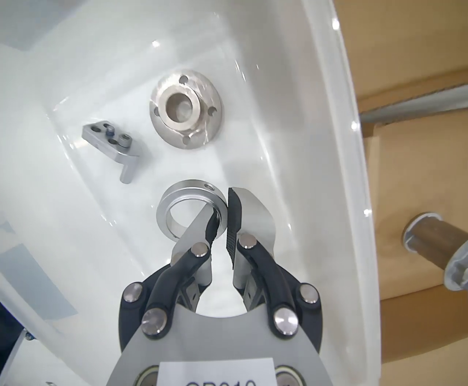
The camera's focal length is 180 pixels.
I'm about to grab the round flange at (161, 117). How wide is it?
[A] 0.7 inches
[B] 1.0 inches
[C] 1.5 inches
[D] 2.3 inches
D
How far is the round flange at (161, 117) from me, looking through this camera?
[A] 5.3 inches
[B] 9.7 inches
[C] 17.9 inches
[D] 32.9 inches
A
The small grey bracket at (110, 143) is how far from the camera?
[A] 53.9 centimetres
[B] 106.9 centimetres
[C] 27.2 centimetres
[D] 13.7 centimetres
D
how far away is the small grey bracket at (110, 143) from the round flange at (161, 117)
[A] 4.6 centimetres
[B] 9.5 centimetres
A
